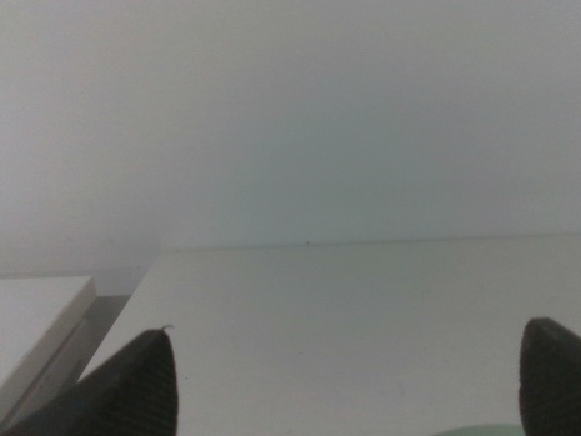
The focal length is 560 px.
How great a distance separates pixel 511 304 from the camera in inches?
19.67

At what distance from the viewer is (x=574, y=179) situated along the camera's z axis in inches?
23.86

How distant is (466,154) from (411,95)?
0.295 feet

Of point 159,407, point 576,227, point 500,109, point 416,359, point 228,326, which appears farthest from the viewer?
point 576,227

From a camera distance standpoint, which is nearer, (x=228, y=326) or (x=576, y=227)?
(x=228, y=326)

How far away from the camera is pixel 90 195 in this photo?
66.1cm

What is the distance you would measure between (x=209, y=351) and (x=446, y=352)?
0.640 ft

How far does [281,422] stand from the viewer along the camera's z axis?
38.9 cm

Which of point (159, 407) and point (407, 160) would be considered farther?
point (407, 160)

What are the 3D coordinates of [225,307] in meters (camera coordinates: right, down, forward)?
(-0.062, 0.086, 0.545)

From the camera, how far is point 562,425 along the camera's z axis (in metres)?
0.096

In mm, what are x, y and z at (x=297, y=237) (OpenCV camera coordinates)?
(9, 23, 660)

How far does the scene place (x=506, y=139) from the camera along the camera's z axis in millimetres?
596

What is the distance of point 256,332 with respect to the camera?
1.632 ft

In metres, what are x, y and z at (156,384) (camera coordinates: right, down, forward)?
(-0.025, 0.031, 0.108)

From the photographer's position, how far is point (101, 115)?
623 mm

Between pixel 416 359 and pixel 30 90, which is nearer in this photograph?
pixel 416 359

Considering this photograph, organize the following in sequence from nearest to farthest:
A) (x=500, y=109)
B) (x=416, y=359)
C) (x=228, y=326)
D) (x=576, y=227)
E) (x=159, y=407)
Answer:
1. (x=159, y=407)
2. (x=416, y=359)
3. (x=228, y=326)
4. (x=500, y=109)
5. (x=576, y=227)

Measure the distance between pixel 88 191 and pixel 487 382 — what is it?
0.474m

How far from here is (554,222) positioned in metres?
0.628

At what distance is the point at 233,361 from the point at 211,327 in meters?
0.060

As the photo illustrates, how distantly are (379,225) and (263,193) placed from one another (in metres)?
0.138

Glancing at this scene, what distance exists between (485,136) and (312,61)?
7.90 inches
